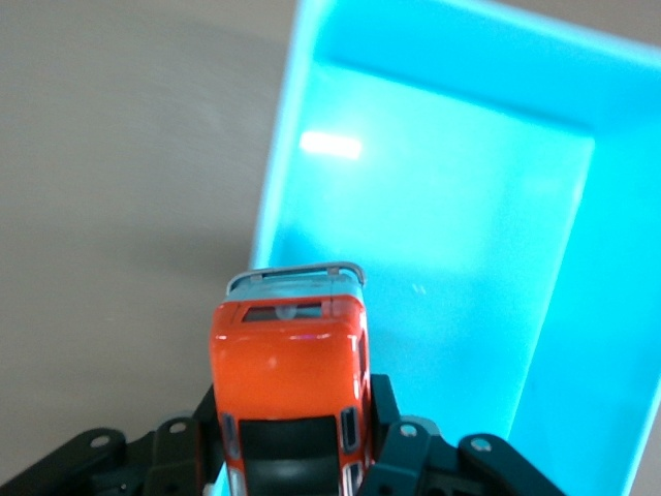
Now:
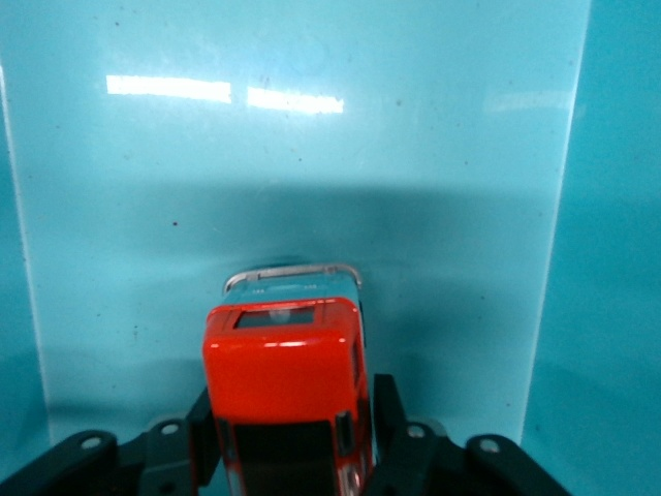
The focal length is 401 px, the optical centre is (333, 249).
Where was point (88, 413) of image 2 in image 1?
hidden
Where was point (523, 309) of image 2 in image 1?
[534, 315]
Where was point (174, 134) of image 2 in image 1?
[377, 186]
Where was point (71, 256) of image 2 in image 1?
[306, 238]
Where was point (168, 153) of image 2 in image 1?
[372, 195]
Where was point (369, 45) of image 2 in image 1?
[481, 163]
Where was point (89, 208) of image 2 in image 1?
[323, 215]
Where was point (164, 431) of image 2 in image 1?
on the gripper
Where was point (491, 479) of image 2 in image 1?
on the gripper
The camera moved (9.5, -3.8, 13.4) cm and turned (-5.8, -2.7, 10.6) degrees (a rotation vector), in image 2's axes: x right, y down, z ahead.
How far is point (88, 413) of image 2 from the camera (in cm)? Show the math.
In image 1: hidden, so can't triangulate
Depth ~ 17.4 cm
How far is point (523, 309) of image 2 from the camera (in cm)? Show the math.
In image 1: (534, 315)
Lens distortion: small
Without the rotation = (534, 315) rotated by (5.8, 2.7, -10.6) degrees = (562, 235)
Disparity in y = 235 - 309 = -74 px
Pixels from centre = 235 - 249 = -14 px
Depth = (focal length * move down - pixels from centre * move ahead) / disparity = (401 * (-3.8) - (-14) * 13.4) / (-74) = (-1523.8 - (-187.6)) / (-74) = -1336.2 / (-74) = 18.1 cm
